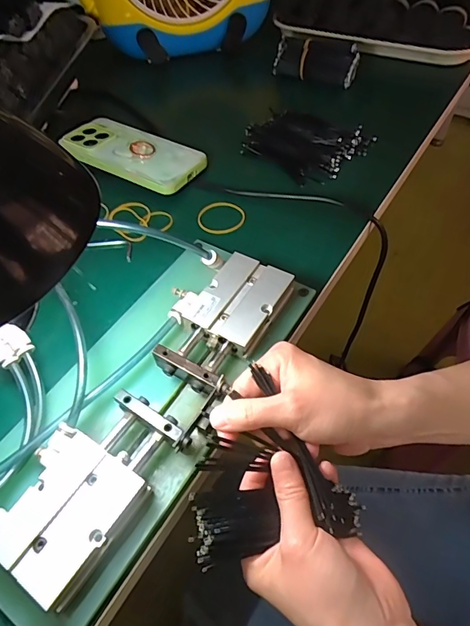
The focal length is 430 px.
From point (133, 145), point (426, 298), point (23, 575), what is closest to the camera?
point (23, 575)

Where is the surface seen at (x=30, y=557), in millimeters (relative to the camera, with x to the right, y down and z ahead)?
(-108, 129, 225)

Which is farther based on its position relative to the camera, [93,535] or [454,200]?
[454,200]

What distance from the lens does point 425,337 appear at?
1.296m

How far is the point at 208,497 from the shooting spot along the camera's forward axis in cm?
25.7

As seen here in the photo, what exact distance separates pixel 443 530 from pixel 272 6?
0.701 metres

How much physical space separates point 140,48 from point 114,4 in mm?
57

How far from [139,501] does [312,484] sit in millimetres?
103

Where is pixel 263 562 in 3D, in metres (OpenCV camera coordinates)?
(0.016, 0.144, 0.246)

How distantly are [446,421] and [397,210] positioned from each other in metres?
1.248

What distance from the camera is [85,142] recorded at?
458 mm

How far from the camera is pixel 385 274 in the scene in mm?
1324

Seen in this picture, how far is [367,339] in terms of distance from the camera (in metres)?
1.222

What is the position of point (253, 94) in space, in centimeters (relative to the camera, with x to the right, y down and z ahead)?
(2.9, -34.3, 67.0)

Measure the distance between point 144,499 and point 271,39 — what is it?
65.1 centimetres

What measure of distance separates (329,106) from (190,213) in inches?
12.25

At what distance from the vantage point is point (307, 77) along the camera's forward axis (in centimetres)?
56.9

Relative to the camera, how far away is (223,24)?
23.19 inches

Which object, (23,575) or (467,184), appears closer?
(23,575)

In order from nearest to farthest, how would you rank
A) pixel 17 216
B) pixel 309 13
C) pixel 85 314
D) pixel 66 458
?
pixel 17 216 < pixel 66 458 < pixel 85 314 < pixel 309 13

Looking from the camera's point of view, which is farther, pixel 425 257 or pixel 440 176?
pixel 440 176

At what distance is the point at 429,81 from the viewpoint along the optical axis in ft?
1.931

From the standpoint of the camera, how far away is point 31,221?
0.584ft
